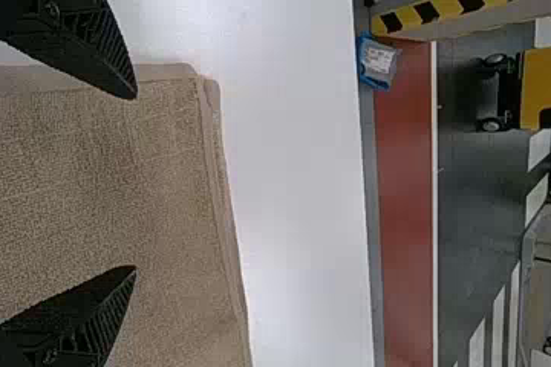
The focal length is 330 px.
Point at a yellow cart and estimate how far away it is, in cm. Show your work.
Location: (541, 75)
Opposite edges: (529, 50), (534, 128)
Apparent size = sqrt((534 - 529)**2 + (128 - 50)**2) = 78 px
Actual size ~ 69.6 cm
Depth = focal length * actual size / apparent size = 330 * 69.6 / 78 = 294.5 cm
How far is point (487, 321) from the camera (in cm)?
415.6
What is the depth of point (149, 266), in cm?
25.1
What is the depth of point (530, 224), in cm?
563.3
